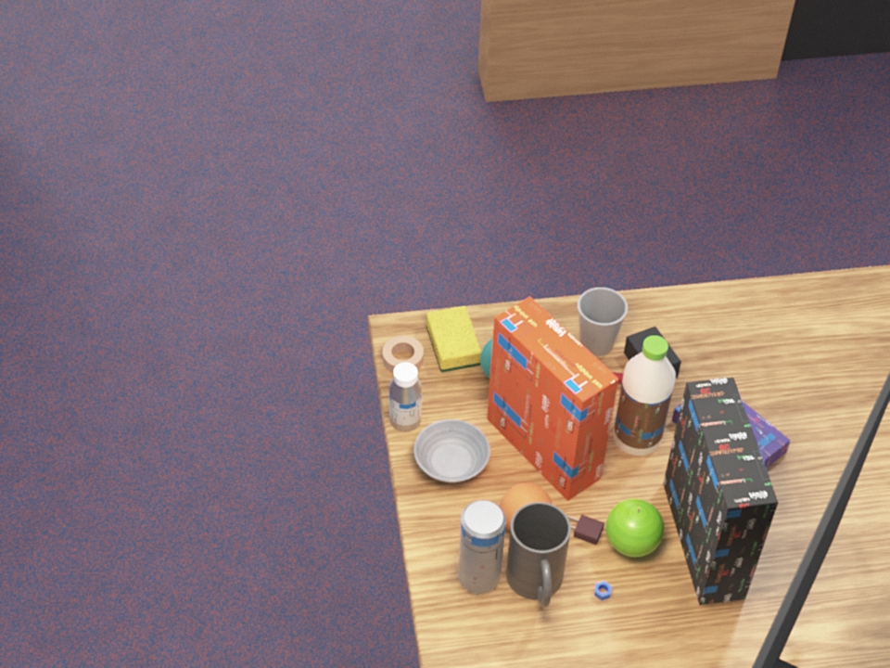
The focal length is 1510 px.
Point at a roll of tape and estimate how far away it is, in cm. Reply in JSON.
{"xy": [401, 346], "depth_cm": 208.9}
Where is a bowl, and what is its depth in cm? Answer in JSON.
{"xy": [451, 450], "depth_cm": 198.5}
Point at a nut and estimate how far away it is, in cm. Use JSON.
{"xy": [603, 586], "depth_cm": 185.6}
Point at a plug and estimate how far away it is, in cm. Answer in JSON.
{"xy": [587, 529], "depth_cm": 189.6}
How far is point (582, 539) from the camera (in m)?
1.90
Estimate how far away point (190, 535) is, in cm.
298.8
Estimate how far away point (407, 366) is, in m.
1.95
